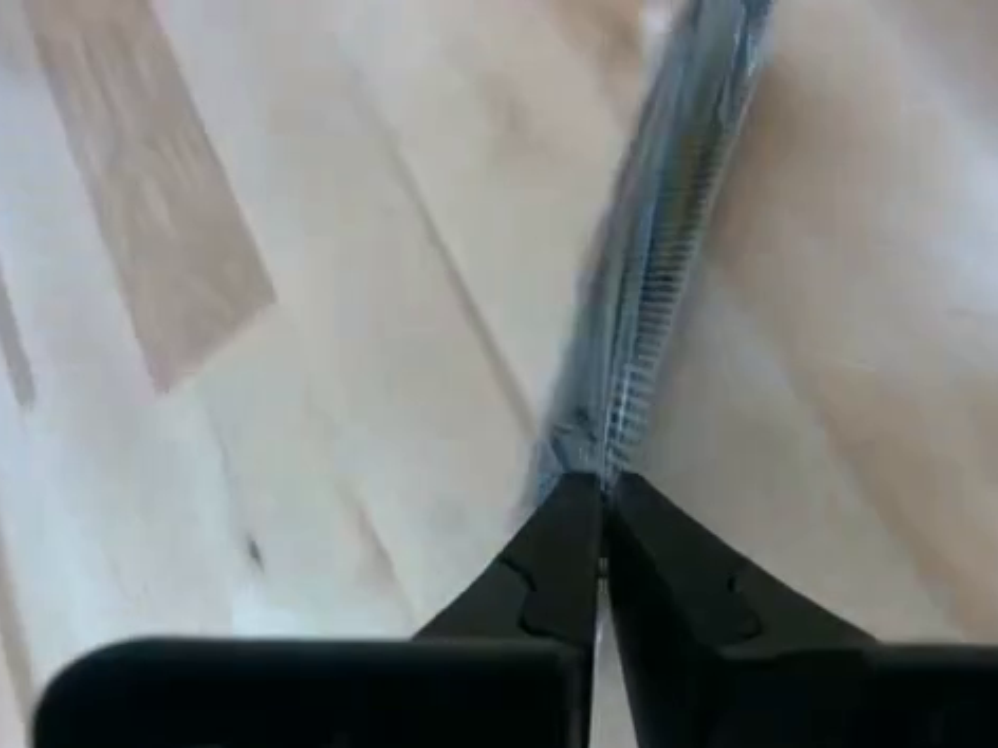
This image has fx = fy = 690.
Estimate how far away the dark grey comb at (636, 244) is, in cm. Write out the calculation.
Real span ~ 1.8 cm
Edges: (601, 234), (692, 262)
Span in the image = sqrt((692 - 601)**2 + (262 - 234)**2) = 95 px
Distance from the camera = focal length * real span / span in the image = 690 * 1.8 / 95 = 13.1 cm
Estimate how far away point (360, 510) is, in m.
0.14
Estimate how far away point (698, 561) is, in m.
0.07
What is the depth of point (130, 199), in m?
0.18
